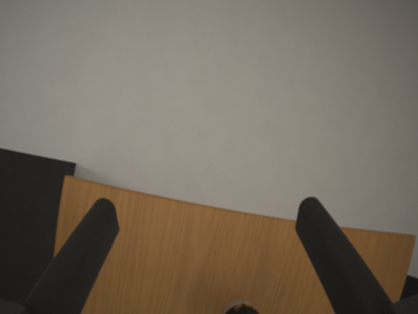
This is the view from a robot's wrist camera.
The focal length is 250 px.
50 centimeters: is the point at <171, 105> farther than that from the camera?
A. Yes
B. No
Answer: A. Yes
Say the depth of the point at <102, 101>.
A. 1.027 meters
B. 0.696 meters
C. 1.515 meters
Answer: A. 1.027 meters
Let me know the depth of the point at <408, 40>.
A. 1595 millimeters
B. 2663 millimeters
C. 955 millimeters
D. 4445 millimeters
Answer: A. 1595 millimeters
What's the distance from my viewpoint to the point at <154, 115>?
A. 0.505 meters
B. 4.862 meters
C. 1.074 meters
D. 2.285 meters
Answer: C. 1.074 meters
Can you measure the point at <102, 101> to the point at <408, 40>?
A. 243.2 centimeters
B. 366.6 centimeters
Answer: A. 243.2 centimeters
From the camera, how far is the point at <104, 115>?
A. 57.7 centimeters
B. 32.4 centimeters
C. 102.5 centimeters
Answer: C. 102.5 centimeters
